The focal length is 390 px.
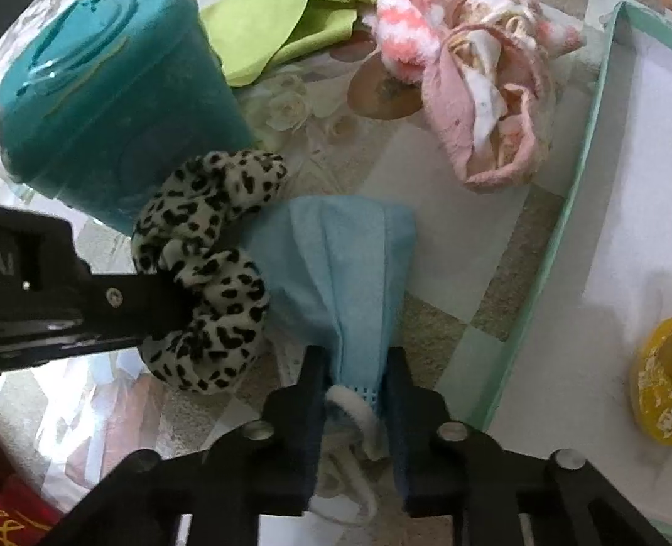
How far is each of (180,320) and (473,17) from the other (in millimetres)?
143

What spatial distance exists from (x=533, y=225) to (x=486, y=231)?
20 mm

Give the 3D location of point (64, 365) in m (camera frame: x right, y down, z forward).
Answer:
(-0.133, 0.047, 0.151)

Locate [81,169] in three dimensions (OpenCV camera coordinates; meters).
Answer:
(-0.077, -0.030, 0.095)

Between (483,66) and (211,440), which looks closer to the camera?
(483,66)

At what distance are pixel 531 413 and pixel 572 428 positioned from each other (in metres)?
0.019

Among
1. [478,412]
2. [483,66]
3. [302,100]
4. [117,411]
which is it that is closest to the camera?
[483,66]

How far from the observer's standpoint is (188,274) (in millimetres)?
111

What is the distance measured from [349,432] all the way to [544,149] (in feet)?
0.349

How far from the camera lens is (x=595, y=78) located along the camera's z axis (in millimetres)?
151

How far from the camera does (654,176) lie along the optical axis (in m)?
0.130

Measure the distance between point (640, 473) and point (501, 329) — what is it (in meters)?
0.090

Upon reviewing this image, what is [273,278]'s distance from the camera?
0.407 ft

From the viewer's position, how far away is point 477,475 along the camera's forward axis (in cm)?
6.4

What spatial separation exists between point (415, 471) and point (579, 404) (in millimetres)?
86

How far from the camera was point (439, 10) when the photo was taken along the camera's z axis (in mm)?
110

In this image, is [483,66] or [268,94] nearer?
[483,66]

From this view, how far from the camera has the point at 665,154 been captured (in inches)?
5.14

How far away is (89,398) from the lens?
145 millimetres

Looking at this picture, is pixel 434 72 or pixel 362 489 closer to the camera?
pixel 434 72

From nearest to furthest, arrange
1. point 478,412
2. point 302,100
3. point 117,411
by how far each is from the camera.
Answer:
1. point 478,412
2. point 117,411
3. point 302,100

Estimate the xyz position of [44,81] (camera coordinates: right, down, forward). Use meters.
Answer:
(-0.091, -0.057, 0.083)

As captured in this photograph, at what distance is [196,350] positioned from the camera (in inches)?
4.35
